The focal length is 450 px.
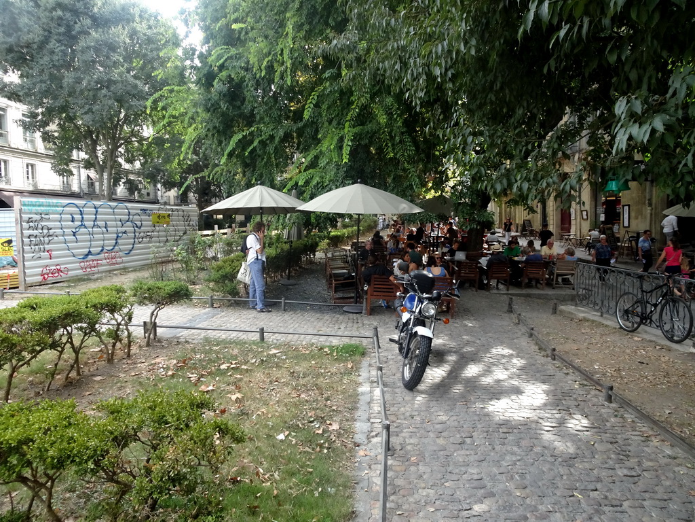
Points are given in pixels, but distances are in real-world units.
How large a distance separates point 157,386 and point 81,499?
6.47 feet

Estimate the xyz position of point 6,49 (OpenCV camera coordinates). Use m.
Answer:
(-14.31, -8.87, 19.00)

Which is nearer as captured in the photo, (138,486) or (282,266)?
(138,486)

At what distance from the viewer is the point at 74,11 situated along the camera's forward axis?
62.6 ft

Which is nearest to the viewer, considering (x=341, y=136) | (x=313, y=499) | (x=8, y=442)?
(x=8, y=442)

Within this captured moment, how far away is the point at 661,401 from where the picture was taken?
506 centimetres

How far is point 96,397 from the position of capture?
15.9ft

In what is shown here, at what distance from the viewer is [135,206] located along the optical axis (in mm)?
15961

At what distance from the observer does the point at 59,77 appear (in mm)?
19734

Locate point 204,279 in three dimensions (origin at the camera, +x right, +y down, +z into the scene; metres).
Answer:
(-3.21, 0.42, 10.18)

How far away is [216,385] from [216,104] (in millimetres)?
10020

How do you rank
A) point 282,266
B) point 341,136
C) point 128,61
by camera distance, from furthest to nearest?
point 128,61, point 282,266, point 341,136

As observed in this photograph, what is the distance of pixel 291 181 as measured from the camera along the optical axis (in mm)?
11969

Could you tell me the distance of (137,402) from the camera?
2.78 m

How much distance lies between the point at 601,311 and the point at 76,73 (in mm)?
21635

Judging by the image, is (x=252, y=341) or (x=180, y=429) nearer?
(x=180, y=429)

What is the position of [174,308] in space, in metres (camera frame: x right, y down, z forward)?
(-3.63, 0.99, 9.47)

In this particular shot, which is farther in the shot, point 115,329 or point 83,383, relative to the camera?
point 115,329

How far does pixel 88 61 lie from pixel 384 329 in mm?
18927

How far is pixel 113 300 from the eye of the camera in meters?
5.56

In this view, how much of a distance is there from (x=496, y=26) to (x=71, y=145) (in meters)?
27.0

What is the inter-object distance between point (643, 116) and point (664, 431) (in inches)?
111

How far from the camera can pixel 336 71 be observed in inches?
451
